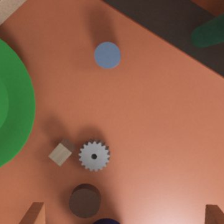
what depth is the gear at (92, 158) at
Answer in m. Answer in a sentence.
The depth of the gear at (92, 158) is 0.414 metres.

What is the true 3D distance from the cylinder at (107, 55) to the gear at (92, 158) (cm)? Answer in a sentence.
The distance of the cylinder at (107, 55) from the gear at (92, 158) is about 14.7 centimetres.

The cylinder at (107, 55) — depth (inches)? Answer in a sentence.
The camera sees the cylinder at (107, 55) at a depth of 14.5 inches.

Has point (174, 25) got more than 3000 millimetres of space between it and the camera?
no

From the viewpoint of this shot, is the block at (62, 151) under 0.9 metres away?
yes

